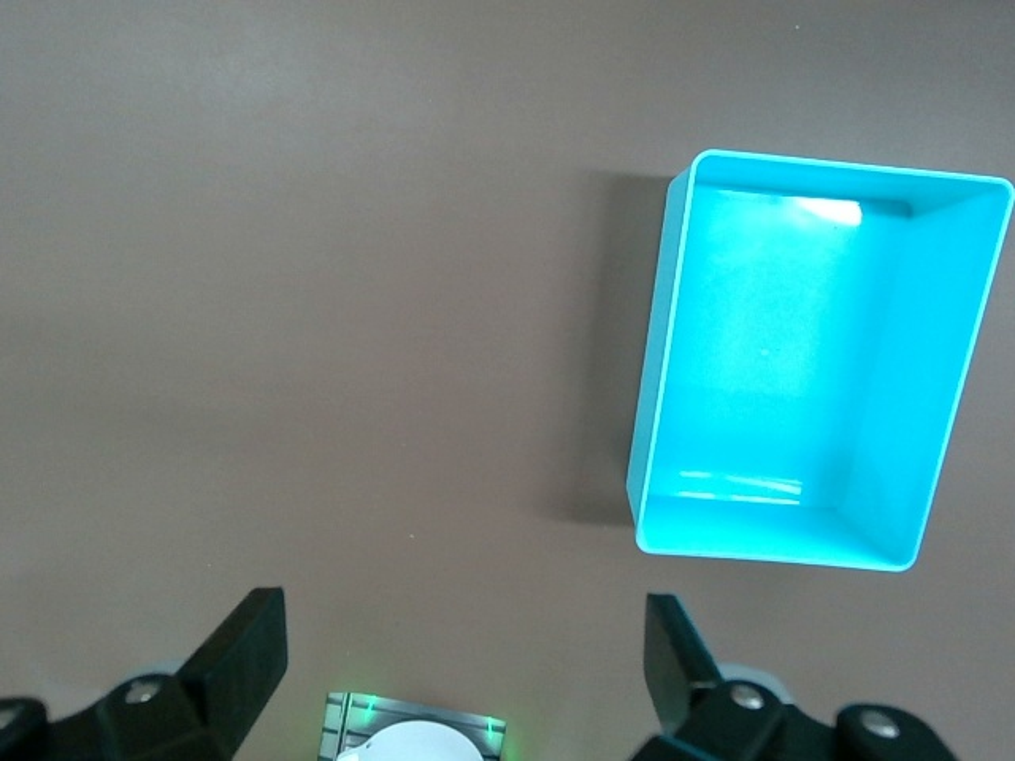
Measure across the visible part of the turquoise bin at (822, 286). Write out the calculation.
Real span ≈ 31.6 cm
Edge pixels: (788, 562), (844, 163)
Span in the image = sqrt((844 - 788)^2 + (562 - 163)^2) = 403 px
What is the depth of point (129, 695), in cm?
10.4
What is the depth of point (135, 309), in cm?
56.2
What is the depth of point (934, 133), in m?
0.529
